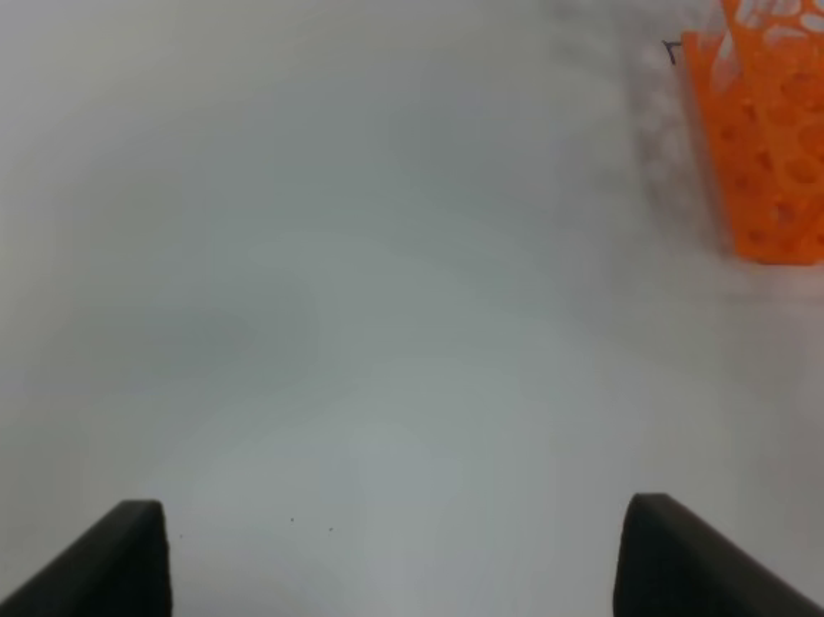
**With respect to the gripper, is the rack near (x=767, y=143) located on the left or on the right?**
right

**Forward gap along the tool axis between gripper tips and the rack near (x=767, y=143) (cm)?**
31.8

